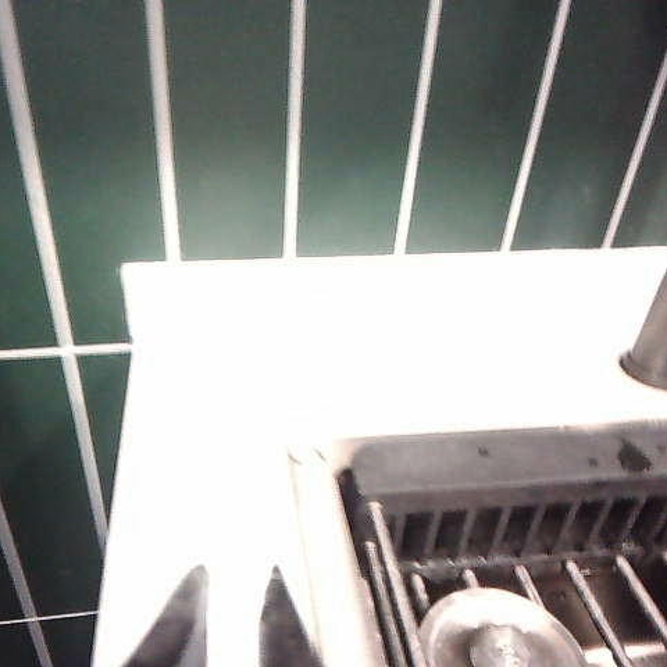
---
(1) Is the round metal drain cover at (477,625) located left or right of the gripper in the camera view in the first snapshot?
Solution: right
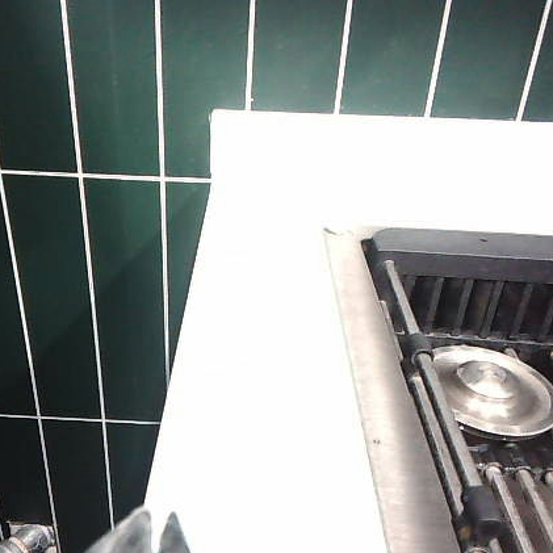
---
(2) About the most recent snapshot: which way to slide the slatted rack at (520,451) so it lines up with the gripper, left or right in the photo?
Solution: left
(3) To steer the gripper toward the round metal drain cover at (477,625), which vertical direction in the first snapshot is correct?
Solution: down
